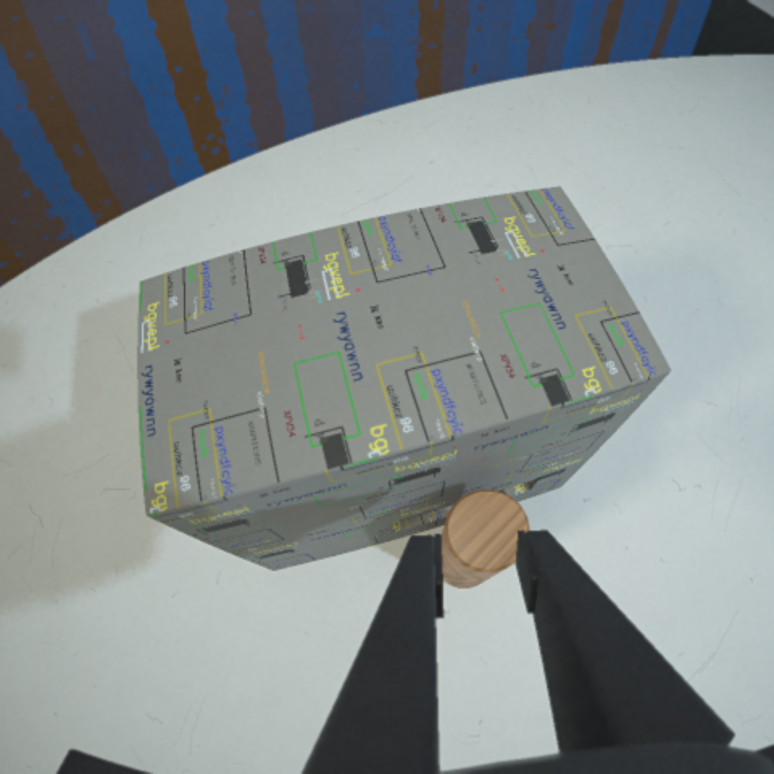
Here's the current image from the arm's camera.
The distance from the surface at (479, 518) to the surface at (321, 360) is 3in.
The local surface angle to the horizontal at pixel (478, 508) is 0 degrees.
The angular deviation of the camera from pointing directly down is 27 degrees.
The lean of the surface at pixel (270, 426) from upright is 90 degrees.
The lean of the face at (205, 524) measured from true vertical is 0 degrees.
